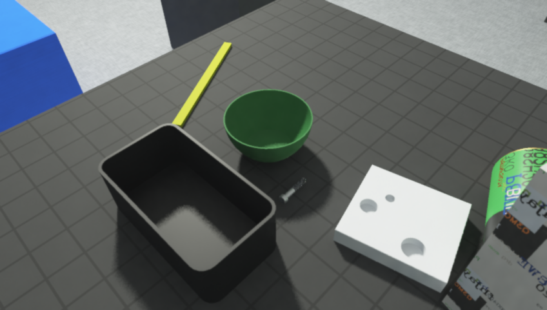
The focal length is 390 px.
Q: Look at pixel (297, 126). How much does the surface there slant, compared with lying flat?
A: 57 degrees
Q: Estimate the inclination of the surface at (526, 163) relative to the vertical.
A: 57 degrees
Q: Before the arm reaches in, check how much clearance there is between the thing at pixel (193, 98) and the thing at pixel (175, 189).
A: 6 centimeters
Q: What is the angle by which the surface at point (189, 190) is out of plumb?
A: 90 degrees
